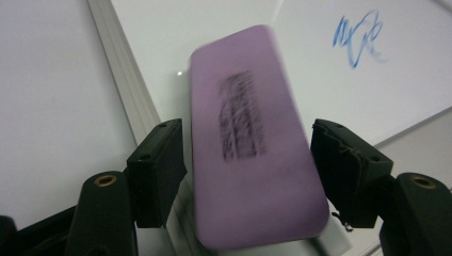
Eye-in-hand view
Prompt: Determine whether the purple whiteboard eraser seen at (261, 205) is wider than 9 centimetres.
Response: nope

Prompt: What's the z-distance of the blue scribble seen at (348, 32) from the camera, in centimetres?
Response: 24.1 centimetres

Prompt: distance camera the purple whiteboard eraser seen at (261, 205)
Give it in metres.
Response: 0.080 metres

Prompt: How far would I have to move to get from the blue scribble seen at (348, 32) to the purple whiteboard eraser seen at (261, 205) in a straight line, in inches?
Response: 9.3 inches

